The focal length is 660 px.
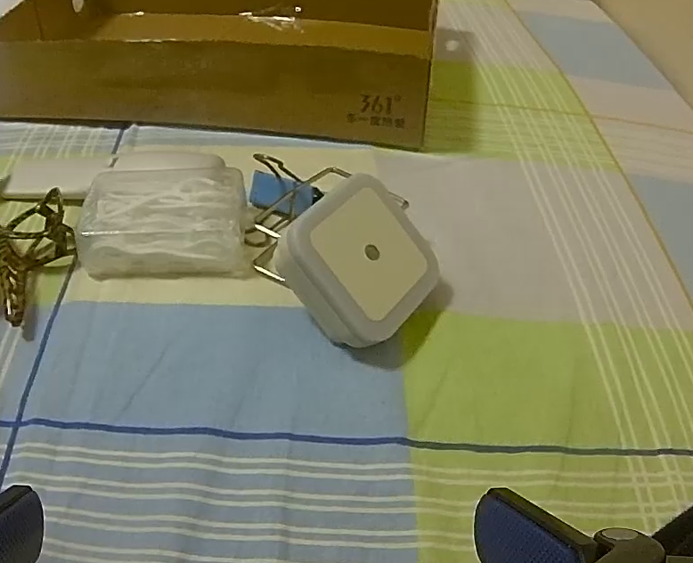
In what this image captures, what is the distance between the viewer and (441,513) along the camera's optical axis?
24.4 centimetres

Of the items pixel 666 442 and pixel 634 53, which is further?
pixel 634 53

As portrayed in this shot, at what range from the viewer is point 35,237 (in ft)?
1.095

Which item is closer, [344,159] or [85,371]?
[85,371]

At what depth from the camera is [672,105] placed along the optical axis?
51.4cm

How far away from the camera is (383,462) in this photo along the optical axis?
0.260 m

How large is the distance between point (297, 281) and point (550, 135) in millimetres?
260

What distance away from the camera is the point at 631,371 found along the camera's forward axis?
0.302 metres

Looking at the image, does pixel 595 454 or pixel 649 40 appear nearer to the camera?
pixel 595 454

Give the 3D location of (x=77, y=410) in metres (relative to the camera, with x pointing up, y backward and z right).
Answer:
(-0.056, -0.270, -0.116)

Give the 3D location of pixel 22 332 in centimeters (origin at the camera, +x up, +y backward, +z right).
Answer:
(-2.4, -30.3, -16.0)

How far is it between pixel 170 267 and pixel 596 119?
0.342 m

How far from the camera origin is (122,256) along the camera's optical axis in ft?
1.060

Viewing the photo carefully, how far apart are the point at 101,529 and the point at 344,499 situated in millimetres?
95

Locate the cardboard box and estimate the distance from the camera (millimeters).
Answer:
(207, 78), 409 millimeters

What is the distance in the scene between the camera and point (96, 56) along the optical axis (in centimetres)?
40.6

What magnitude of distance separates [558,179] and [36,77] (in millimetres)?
362

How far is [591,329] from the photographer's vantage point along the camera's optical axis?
0.320 metres
